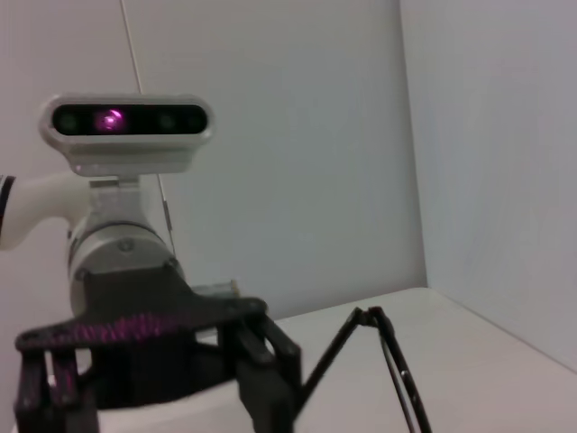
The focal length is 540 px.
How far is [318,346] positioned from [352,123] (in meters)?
0.30

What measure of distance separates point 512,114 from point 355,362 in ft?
1.01

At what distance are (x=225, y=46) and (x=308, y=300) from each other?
37.5cm

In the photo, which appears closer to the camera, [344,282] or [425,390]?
[425,390]

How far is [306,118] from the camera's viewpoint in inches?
29.06

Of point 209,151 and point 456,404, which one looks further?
point 209,151

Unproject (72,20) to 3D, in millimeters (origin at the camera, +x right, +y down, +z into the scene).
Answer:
(-265, -236, 659)

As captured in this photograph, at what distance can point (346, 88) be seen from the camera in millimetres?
743

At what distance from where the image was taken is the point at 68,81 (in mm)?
669

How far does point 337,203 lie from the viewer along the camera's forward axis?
0.78 meters

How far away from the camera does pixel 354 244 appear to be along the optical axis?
2.595 feet

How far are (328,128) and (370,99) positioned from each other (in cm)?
7.0

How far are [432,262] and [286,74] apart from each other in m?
0.33

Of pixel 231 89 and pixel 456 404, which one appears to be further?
pixel 231 89

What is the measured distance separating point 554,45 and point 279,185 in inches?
15.00

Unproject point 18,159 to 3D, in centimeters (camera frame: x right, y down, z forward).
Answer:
(-33.1, -7.0, 66.1)

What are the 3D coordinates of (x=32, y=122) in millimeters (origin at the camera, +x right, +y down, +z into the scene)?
(-311, -114, 655)

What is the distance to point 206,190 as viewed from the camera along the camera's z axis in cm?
71.9

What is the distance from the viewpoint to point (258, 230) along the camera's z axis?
2.512 ft

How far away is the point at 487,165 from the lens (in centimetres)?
59.4

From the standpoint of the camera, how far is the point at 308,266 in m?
0.80
